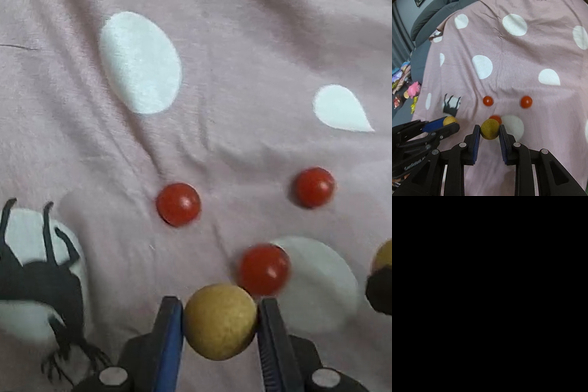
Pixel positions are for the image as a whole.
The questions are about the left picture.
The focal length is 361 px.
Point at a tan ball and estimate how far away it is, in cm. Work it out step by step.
Pixel: (220, 321)
Opposite edges: (220, 283), (220, 361)
Size in the image = 361 - 283 = 78 px
True size ~ 2.5 cm
Distance = focal length * true size / size in the image = 361 * 2.5 / 78 = 11.6 cm
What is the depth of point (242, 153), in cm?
25.2
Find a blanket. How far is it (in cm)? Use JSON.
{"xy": [223, 70], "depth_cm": 25.7}
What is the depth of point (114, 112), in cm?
21.3
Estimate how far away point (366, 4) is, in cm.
26.9
